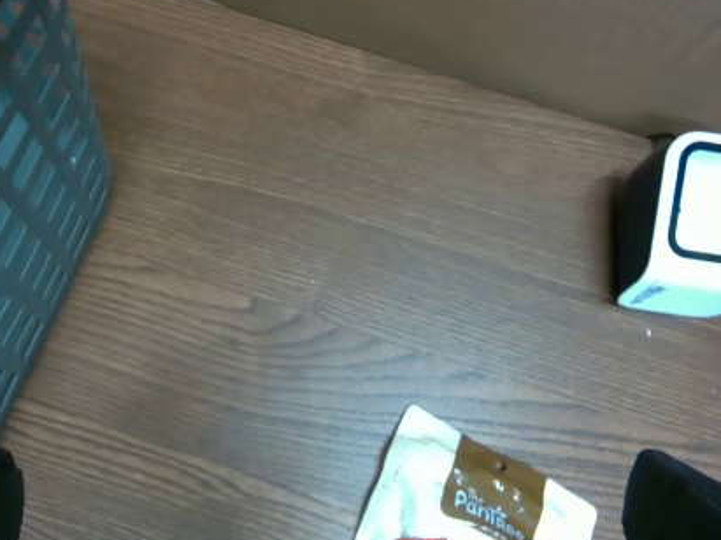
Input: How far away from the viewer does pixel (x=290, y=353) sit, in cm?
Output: About 42.3cm
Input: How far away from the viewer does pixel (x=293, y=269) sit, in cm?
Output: About 44.5cm
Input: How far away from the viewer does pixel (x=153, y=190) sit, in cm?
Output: About 44.8cm
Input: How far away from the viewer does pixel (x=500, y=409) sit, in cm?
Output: About 43.5cm
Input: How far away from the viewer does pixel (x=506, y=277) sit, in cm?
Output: About 47.0cm
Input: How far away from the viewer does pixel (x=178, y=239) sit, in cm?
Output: About 43.8cm
